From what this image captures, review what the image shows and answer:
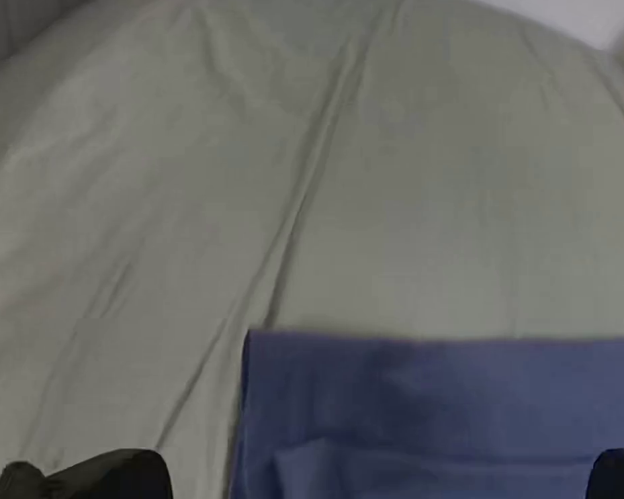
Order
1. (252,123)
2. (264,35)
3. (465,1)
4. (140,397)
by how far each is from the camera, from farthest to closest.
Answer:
(465,1), (264,35), (252,123), (140,397)

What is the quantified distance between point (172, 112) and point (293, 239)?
0.672ft

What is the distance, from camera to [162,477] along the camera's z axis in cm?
7.7

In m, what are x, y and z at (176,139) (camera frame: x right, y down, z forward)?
(-0.127, -0.102, 0.336)

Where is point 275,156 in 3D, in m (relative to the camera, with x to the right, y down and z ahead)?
(-0.033, -0.080, 0.328)

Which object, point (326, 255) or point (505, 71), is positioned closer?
point (326, 255)

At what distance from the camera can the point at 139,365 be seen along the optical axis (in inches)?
8.34

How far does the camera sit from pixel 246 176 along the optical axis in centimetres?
31.0

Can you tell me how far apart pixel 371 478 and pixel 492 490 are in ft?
0.241

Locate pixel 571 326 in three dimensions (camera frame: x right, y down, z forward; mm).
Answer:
(201, 58, 246)

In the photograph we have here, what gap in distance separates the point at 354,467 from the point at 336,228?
16.8 centimetres

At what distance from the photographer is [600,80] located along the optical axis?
628mm

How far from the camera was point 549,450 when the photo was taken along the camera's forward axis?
0.186 m

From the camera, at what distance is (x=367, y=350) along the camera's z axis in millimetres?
226

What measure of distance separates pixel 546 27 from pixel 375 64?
2.503 feet

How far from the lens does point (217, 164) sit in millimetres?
317

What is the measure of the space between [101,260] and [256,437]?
0.167 m

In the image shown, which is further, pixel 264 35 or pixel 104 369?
pixel 264 35

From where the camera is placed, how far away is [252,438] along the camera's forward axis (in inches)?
7.42

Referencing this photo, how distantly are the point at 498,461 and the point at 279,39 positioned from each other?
53.6cm

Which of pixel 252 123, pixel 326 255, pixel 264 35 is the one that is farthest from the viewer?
pixel 264 35

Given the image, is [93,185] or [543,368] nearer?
[543,368]

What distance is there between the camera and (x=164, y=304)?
23.7 centimetres
